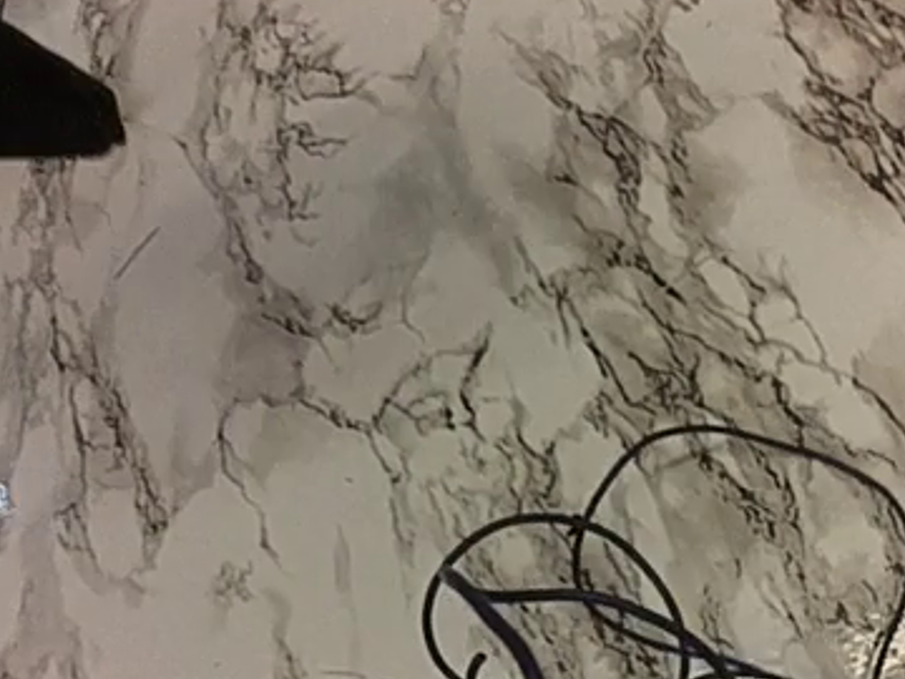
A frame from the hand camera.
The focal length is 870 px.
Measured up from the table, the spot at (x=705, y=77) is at 0.0 cm.
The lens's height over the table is 22.5 cm.
